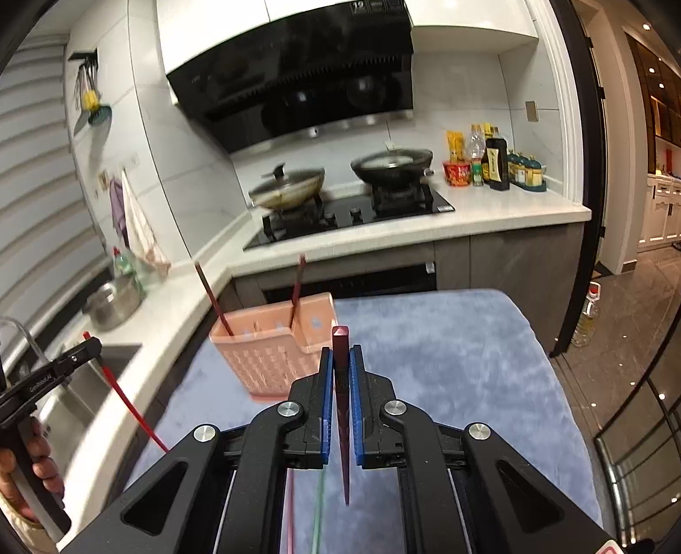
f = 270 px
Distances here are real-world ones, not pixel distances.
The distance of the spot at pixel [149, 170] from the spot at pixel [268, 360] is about eighty-one centimetres.
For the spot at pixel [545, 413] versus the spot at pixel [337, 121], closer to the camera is the spot at pixel [545, 413].
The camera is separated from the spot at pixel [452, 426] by twenty-nine centimetres.
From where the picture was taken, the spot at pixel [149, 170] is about seventy centimetres away.
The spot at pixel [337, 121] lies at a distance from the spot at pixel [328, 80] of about twenty-two centimetres.
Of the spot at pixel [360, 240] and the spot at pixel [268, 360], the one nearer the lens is the spot at pixel [268, 360].
